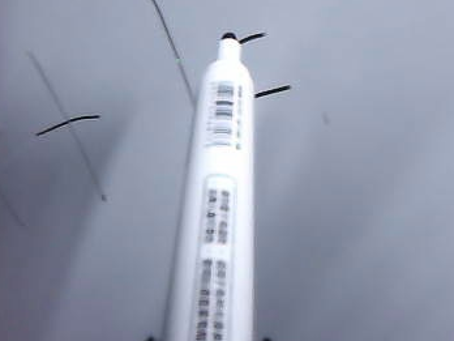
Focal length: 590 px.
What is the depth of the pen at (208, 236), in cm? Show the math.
Actual span: about 1.4 cm
Opposite edges: (178, 232), (253, 242)
Apparent span = sqrt((253 - 178)^2 + (242 - 232)^2) = 76 px
Distance from the camera = focal length * actual span / apparent span = 590 * 1.4 / 76 = 10.9 cm
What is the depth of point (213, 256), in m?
0.103
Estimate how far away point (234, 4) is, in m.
0.276
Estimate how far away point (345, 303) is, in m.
0.348
